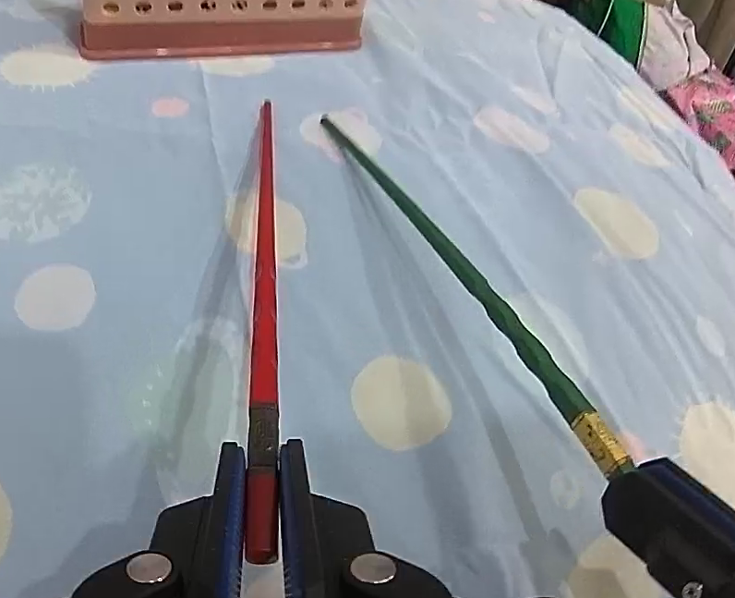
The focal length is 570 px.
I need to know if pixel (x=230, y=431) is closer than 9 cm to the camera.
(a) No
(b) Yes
a

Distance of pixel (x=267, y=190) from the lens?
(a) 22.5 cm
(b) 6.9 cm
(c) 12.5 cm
a

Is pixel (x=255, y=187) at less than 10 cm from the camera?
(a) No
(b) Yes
a

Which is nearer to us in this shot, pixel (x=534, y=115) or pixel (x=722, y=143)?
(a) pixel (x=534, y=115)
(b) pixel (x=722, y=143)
a

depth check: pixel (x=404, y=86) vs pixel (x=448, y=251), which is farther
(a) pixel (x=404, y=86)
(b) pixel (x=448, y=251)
a

